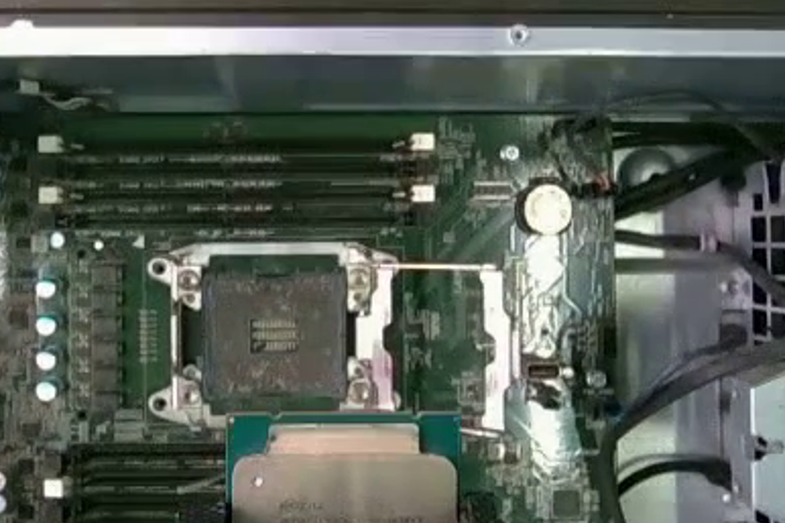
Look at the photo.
Question: Pulling the motherboard at pixel (125,281) toward the side edge of the photo it's farthest from: right or left?
Answer: right

Question: The chip at pixel (273,326) would end up on which side, right or left, if the picture were turned through 180°?
Answer: right

